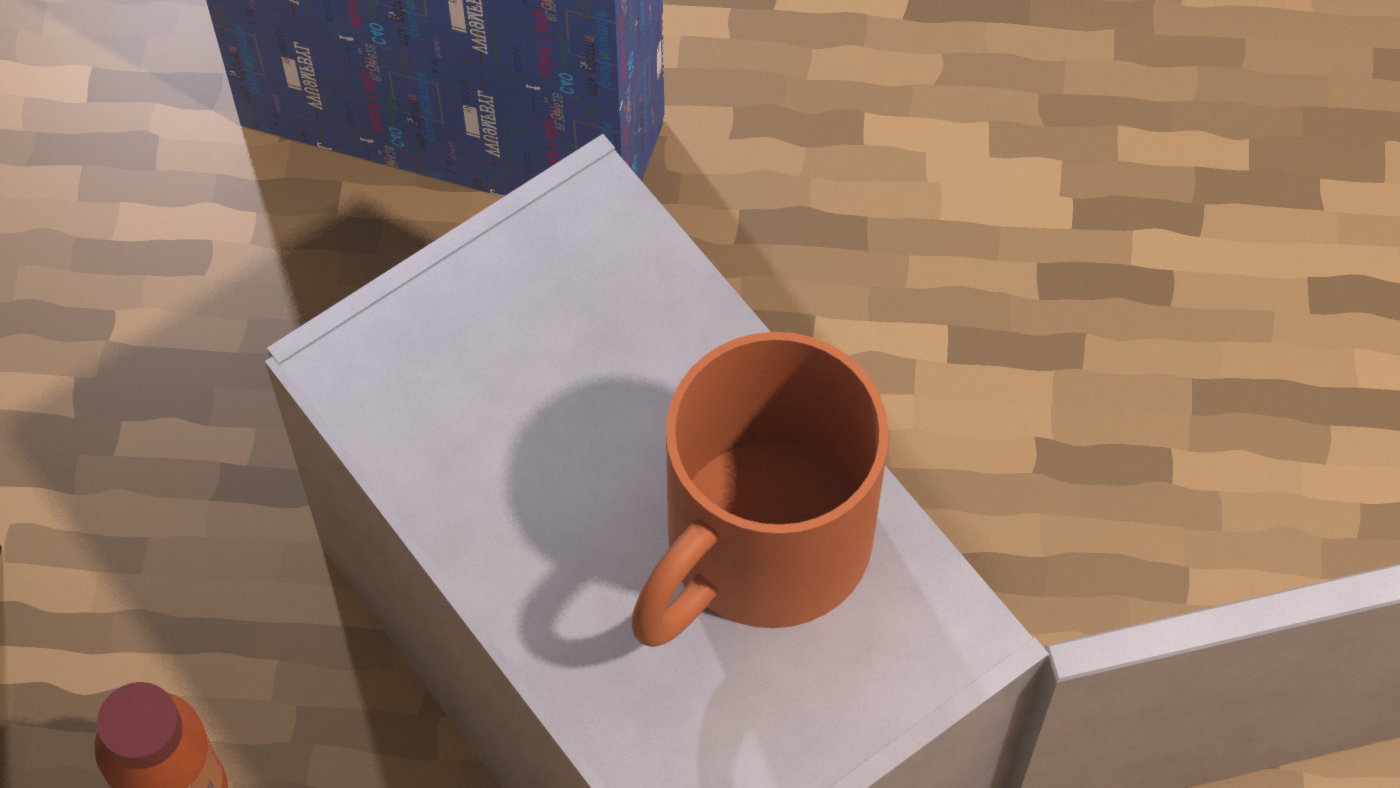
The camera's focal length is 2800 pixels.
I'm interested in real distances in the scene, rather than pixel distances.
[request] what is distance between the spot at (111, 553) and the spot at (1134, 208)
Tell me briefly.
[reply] Approximately 47.2 cm.
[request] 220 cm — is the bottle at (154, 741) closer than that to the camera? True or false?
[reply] True
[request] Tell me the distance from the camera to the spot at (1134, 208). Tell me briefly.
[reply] It's about 124.9 cm away.
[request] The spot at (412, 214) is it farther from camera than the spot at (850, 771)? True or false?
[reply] True
